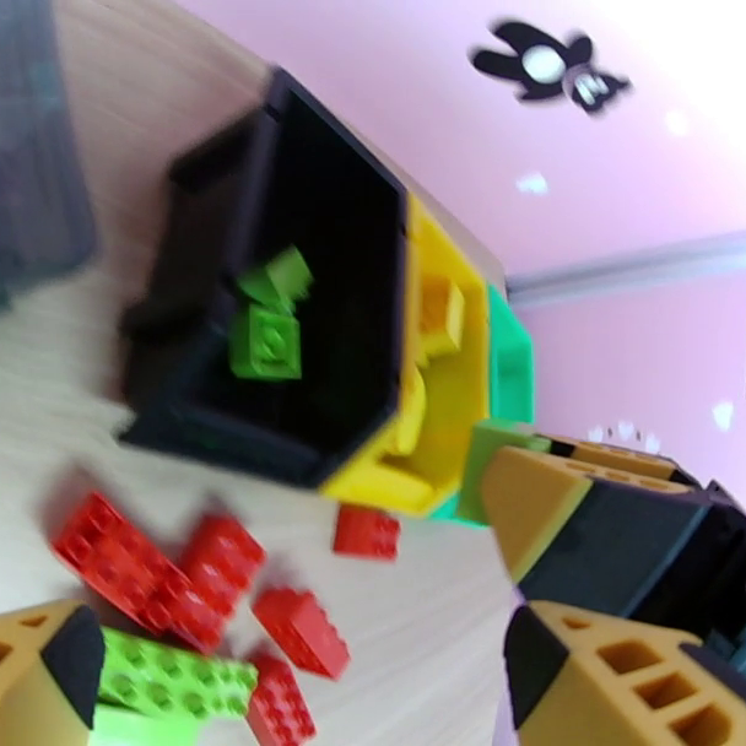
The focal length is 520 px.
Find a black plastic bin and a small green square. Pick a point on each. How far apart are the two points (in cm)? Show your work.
Black plastic bin: pixel (284, 179), depth ≈ 28.6 cm
Small green square: pixel (266, 351), depth ≈ 26.4 cm
Offset in the image plane ≈ 10.3 cm
Depth offset = 28.6 - 26.4 = 2.2 cm
Total distance = √(offset in the image plane² + depth offset²) = √(10.3² + 2.2²) = 10.5 cm
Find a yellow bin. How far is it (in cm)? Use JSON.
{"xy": [426, 480], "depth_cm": 35.3}
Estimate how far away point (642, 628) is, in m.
0.070
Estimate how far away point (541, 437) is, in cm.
16.1
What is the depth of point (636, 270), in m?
0.583
